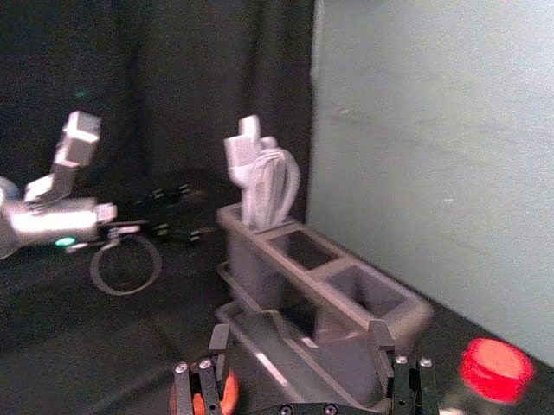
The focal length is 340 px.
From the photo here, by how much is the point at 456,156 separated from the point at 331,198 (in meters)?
0.39

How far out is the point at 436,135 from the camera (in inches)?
29.49

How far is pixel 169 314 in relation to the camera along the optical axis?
45.9 cm

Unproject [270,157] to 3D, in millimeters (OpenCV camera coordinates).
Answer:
(-6, -50, 335)

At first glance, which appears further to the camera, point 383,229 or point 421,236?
point 383,229

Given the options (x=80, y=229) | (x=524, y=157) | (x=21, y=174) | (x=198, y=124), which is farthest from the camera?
(x=198, y=124)

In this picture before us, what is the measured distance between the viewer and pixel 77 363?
0.38 metres

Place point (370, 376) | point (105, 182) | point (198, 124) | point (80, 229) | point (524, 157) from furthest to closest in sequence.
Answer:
point (198, 124) > point (105, 182) > point (524, 157) > point (80, 229) > point (370, 376)

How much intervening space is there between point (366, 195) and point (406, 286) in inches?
17.13

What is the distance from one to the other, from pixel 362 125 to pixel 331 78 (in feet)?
0.52

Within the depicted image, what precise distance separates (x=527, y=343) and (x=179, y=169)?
92.2 cm

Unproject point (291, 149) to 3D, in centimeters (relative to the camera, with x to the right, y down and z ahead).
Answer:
(4.5, -17.7, 102.3)

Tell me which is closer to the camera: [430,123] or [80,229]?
[80,229]

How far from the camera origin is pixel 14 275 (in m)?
0.51

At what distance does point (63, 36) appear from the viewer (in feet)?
2.17

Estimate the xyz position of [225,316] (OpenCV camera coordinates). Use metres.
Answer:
(-0.066, 0.141, 0.445)

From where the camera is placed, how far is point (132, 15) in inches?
28.31

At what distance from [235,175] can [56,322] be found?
12.13 inches

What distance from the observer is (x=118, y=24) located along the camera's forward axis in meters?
0.70

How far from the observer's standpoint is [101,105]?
0.75 metres

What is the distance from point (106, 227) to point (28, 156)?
17.21 inches

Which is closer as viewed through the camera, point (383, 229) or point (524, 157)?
point (524, 157)

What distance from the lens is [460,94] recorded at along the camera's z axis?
689 mm
